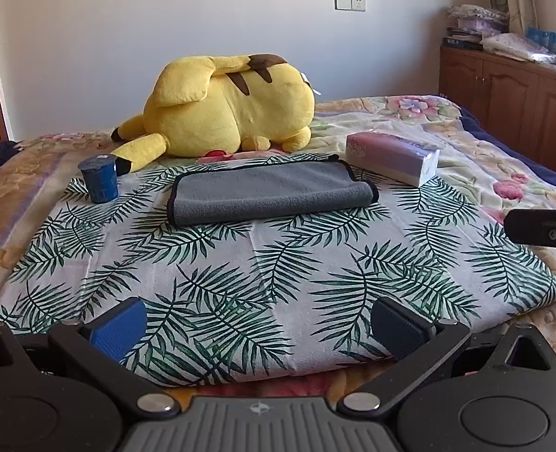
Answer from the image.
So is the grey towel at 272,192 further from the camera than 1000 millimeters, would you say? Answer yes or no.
no

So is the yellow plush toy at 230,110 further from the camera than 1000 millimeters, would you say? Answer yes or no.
no

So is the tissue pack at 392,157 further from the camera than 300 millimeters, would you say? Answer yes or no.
yes

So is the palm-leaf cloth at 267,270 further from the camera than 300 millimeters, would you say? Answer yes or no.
yes

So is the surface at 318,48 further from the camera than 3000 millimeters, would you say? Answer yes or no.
no

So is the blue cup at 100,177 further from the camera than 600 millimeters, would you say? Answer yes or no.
no

